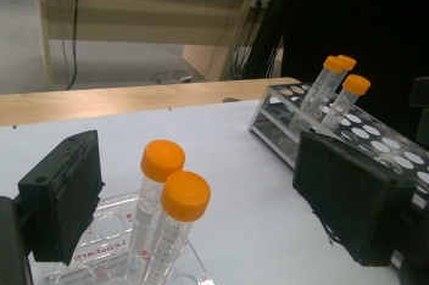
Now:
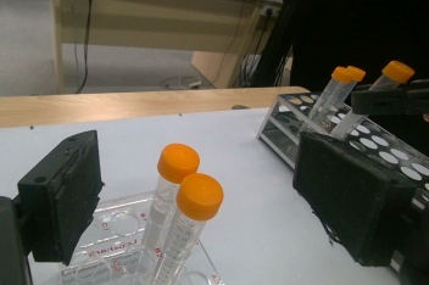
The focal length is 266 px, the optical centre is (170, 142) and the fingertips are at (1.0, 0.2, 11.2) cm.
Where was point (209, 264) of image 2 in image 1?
[198, 265]
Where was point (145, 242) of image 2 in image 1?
[133, 243]
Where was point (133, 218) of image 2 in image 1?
[118, 219]
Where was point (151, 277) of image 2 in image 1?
[140, 280]
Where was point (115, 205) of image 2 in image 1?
[100, 206]
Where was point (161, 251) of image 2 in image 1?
[148, 253]
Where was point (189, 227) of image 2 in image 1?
[175, 228]
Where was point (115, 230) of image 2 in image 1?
[99, 233]
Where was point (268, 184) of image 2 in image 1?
[260, 178]
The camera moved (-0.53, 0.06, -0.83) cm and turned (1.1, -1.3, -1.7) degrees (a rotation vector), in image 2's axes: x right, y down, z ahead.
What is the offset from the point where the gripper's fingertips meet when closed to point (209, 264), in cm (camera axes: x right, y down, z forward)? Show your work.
Same point in image 1: (198, 265)
Lens distortion: small
Without the rotation = (198, 265) rotated by (-1.1, 1.3, 1.7) degrees = (201, 272)
Disparity in x = 201 - 209 = -8 px, too small to triangulate
Estimated depth ≈ 14.9 cm
Right of the camera = (x - centre x) · depth / focal length = (209 - 170) · 14.9 / 266 = 2.2 cm
Down from the camera = (y - centre y) · depth / focal length = (264 - 142) · 14.9 / 266 = 6.8 cm
From the fingertips = (right, down, depth) - fingertips = (2.2, 6.8, 14.9) - (1.0, 0.2, 11.2) = (1.2, 6.6, 3.7) cm
Is that point where the fingertips would close? no
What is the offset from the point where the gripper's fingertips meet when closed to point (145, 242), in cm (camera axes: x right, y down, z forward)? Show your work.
Same point in image 1: (133, 243)
Lens distortion: small
Without the rotation = (133, 243) rotated by (-1.1, 1.3, 1.7) degrees = (136, 248)
Disparity in x = 136 - 145 = -9 px, too small to triangulate
Estimated depth ≈ 15.2 cm
Right of the camera = (x - centre x) · depth / focal length = (145 - 170) · 15.2 / 266 = -1.4 cm
Down from the camera = (y - centre y) · depth / focal length = (242 - 142) · 15.2 / 266 = 5.7 cm
From the fingertips = (right, down, depth) - fingertips = (-1.4, 5.7, 15.2) - (1.0, 0.2, 11.2) = (-2.4, 5.5, 4.0) cm
Is that point where the fingertips would close? no
